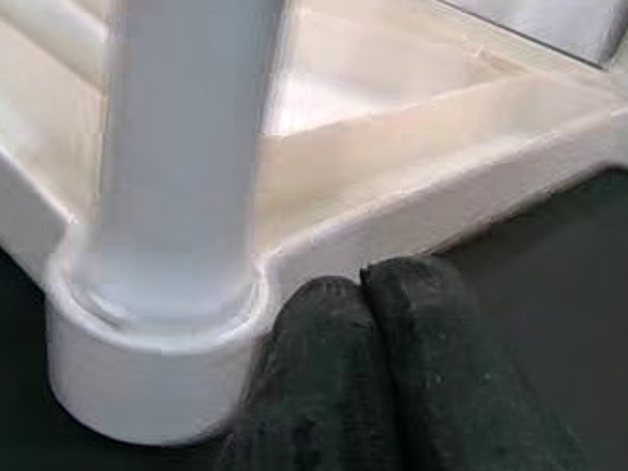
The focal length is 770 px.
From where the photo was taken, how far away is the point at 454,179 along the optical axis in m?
0.265

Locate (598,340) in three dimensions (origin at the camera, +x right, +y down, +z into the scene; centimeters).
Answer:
(10.5, 3.9, 28.4)

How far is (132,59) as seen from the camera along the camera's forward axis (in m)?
0.153

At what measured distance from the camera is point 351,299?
0.083m

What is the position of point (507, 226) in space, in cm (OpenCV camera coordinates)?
(8.5, -0.4, 33.8)

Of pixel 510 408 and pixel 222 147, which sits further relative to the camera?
pixel 222 147

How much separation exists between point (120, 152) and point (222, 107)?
0.025m

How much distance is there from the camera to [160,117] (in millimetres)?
155

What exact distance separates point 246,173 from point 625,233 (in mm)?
255

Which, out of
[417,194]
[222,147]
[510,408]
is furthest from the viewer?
[417,194]

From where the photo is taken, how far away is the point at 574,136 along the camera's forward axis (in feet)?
1.181

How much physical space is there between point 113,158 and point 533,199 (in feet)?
0.816

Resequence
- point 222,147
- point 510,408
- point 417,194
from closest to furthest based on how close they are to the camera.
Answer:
point 510,408, point 222,147, point 417,194

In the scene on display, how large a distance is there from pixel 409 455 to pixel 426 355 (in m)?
0.010

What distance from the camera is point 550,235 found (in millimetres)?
344

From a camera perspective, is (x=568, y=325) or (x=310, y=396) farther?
(x=568, y=325)

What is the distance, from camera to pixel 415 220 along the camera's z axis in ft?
0.834

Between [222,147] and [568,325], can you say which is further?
[568,325]

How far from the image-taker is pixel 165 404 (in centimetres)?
18.2

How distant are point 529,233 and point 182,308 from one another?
0.675 feet

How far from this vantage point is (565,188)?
38.7 cm

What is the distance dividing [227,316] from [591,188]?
10.76 inches

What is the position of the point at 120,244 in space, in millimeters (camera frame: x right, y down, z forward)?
(-43, 2, 173)
